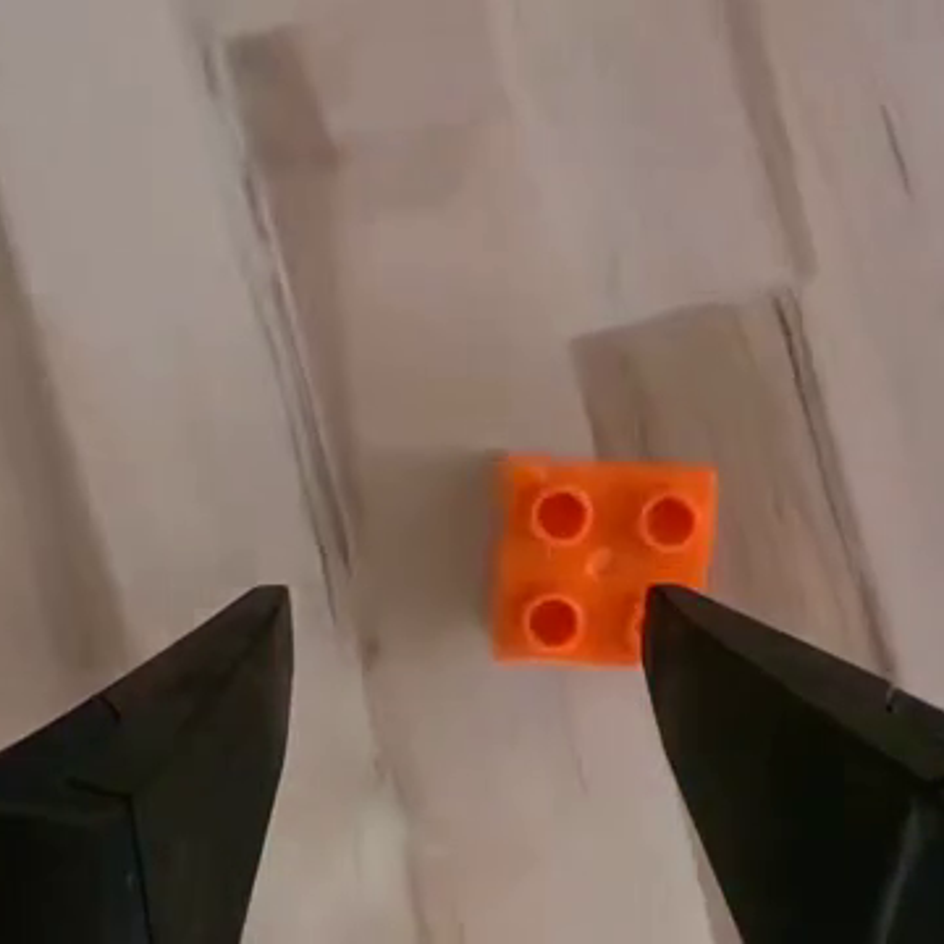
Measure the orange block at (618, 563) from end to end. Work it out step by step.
Real size ≈ 3.3 cm
Edges: (495, 557), (709, 568)
Size in the image = √((709 − 495)² + (568 − 557)²) = 214 px
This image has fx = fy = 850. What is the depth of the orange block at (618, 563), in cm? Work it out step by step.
Distance = focal length × real size / size in the image = 850 × 3.3 / 214 = 13.1 cm
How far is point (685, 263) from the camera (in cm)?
14.4
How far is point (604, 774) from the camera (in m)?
0.152
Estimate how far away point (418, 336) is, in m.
0.146
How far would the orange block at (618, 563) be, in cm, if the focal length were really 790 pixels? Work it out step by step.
Distance = focal length × real size / size in the image = 790 × 3.3 / 214 = 12.2 cm
